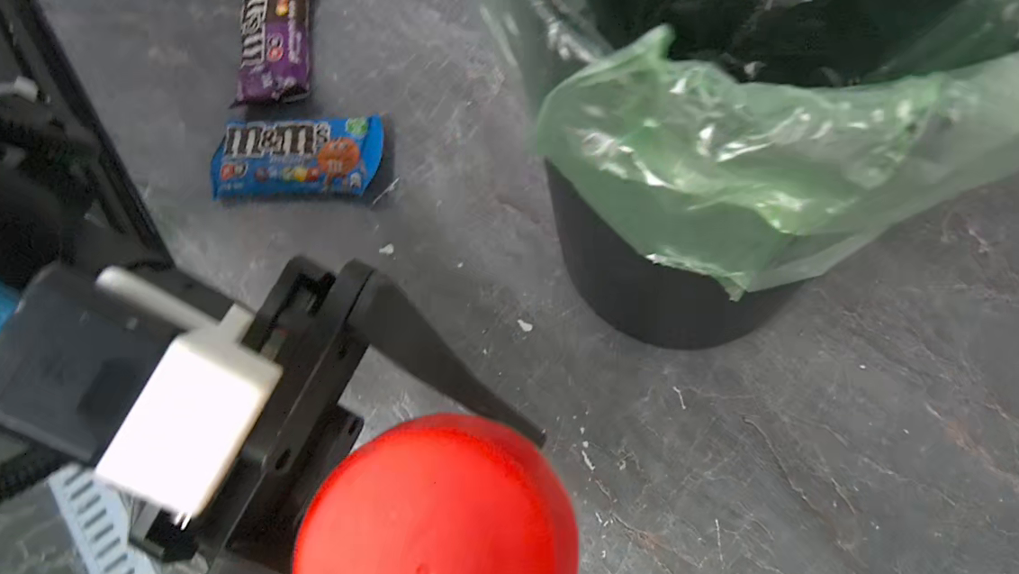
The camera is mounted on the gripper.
Q1. After turning the image a quarter turn clockwise, would the blue candy packet at x=277, y=159 sit below or above the red lid?
A. above
B. below
A1. A. above

Q2. If the blue candy packet at x=277, y=159 and the red lid were towed in a line straight toward the camera, would the red lid be in front?
A. no
B. yes
A2. B. yes

Q3. If this photo were flipped horizontally, which side would the blue candy packet at x=277, y=159 be on, right or left?
A. left
B. right
A3. B. right

Q4. Suppose someone insists the red lid is not farther from the camera than the blue candy packet at x=277, y=159. Are they wrong or right?
A. wrong
B. right
A4. B. right

